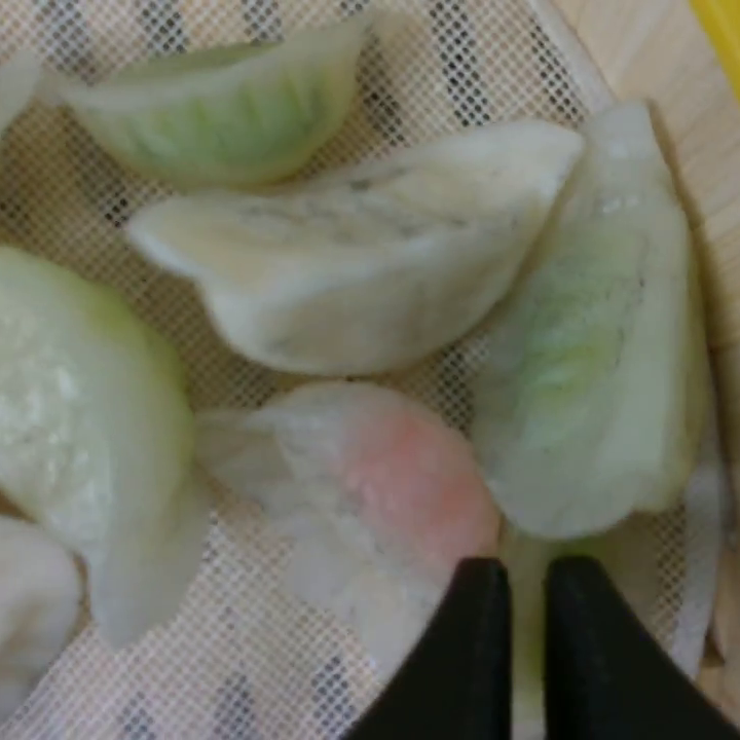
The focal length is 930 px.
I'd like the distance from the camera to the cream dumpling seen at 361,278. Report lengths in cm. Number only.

11.1

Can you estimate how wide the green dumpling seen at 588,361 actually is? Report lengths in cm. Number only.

2.8

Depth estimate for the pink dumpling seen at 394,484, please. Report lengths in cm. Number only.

12.2

